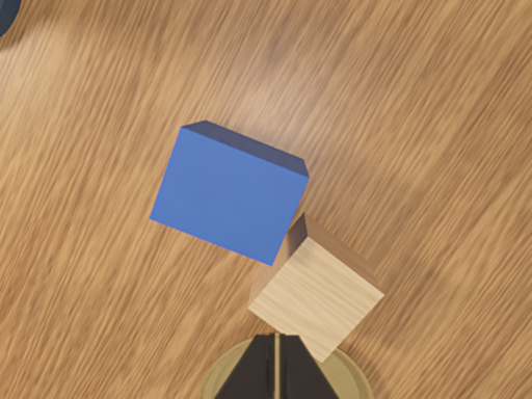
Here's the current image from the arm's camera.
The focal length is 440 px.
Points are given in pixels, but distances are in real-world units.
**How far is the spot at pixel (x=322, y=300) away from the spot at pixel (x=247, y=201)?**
77 millimetres.

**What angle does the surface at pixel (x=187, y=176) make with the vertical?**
90°.

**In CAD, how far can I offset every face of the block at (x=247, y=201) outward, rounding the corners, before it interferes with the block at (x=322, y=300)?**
8 millimetres.

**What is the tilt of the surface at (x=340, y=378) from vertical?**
90°.

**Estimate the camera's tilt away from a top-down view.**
13°.

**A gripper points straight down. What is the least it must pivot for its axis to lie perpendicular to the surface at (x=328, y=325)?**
0°.

